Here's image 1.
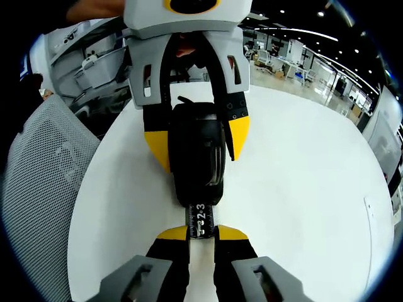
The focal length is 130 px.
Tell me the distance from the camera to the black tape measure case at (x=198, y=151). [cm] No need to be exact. It's 10 centimetres away.
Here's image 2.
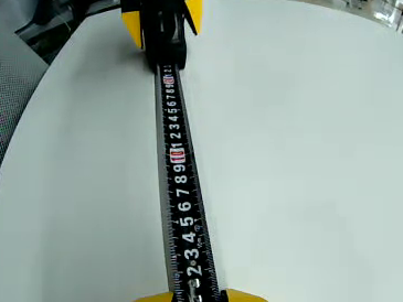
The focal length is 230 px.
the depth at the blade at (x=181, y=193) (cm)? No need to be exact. Maybe 15 centimetres.
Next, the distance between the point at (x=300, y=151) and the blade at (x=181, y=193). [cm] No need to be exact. Approximately 10 centimetres.
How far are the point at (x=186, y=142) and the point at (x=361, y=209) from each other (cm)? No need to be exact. The distance is about 14 centimetres.
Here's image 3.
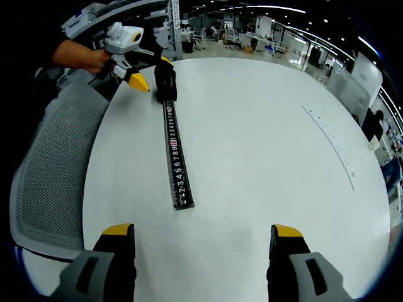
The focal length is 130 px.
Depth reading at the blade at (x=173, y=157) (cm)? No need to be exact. 19 centimetres from the camera.
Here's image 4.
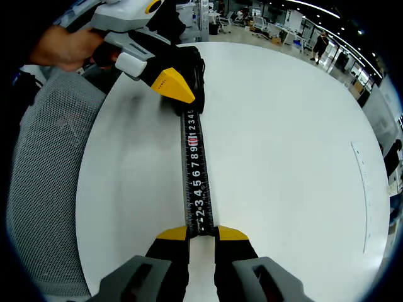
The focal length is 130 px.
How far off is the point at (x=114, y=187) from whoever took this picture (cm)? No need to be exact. It's roughly 14 centimetres from the lens.
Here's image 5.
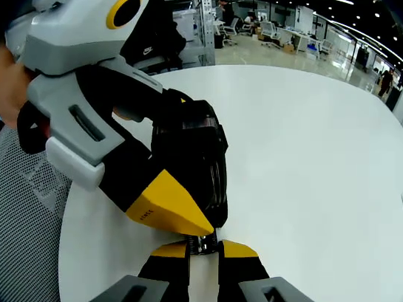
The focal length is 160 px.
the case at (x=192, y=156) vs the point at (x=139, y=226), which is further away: The point at (x=139, y=226), it's more distant.
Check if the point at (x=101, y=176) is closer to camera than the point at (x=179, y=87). yep
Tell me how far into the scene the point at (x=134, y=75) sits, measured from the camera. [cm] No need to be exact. It's 13 centimetres away.
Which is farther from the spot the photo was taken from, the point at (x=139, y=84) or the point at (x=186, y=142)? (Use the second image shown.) Farther: the point at (x=139, y=84)
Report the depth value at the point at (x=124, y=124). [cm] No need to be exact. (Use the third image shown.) Somewhere near 25 centimetres.
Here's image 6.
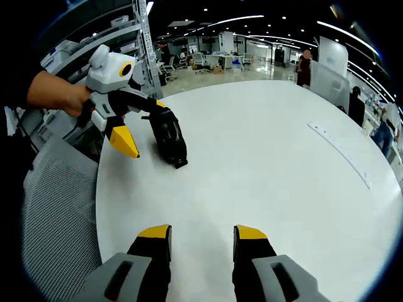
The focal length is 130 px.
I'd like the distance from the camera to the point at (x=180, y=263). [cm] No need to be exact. Roughly 13 centimetres from the viewpoint.
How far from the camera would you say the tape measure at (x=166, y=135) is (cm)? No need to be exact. About 23 centimetres.
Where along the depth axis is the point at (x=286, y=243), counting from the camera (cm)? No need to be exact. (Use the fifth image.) It's about 11 centimetres away.
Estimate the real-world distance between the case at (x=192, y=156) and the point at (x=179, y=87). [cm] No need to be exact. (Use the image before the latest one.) 27 centimetres or so.
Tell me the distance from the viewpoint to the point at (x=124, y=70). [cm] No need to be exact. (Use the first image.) 79 centimetres, roughly.
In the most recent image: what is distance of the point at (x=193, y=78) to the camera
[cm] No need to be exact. 313 centimetres.
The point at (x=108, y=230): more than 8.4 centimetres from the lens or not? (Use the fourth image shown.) yep
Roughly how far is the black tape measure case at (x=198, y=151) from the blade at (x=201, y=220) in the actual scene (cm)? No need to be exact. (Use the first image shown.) About 6 centimetres apart.
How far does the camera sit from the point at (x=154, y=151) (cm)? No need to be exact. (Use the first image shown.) It's about 12 centimetres away.
